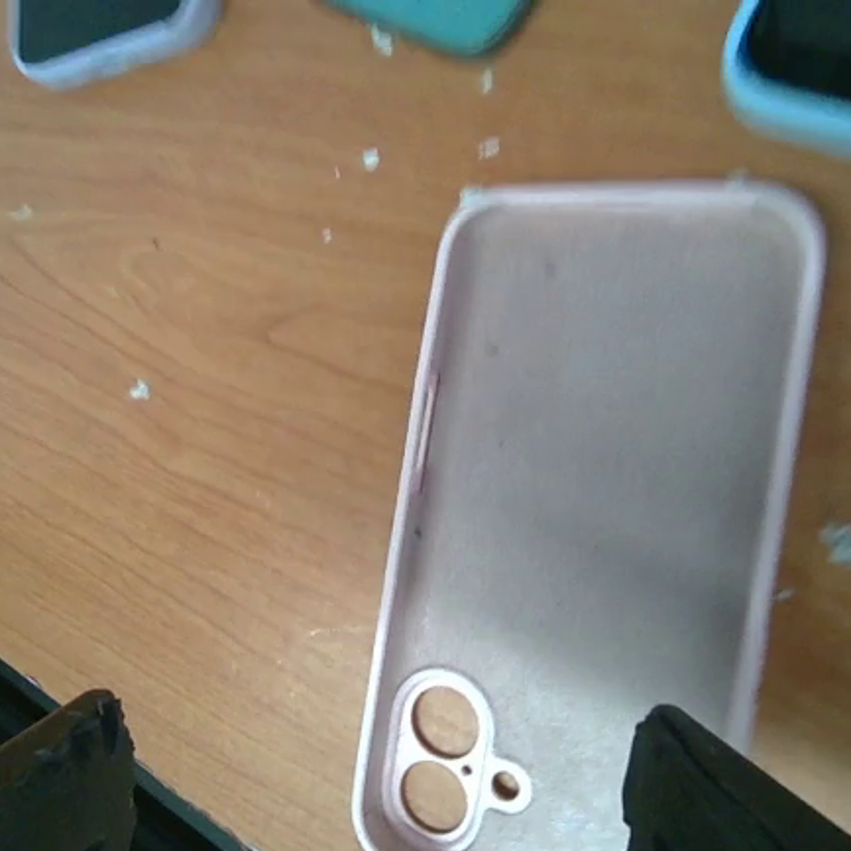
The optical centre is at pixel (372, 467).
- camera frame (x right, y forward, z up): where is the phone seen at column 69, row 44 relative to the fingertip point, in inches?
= -3.6, 5.2, 6.3
